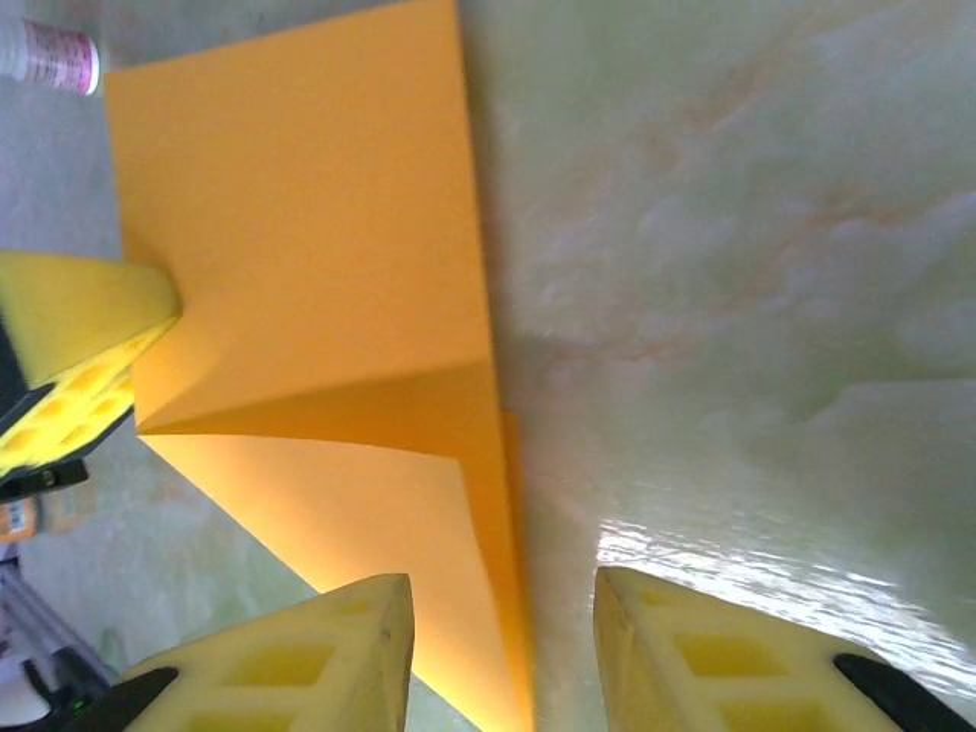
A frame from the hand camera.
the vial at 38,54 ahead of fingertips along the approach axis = 250 mm.
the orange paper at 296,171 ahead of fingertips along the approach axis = 92 mm.
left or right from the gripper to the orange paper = Left.
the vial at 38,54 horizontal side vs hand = Left.
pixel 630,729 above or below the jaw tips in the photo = Below.
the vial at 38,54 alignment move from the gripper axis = Left by 220 mm, up by 90 mm.
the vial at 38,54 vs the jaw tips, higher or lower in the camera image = Higher.
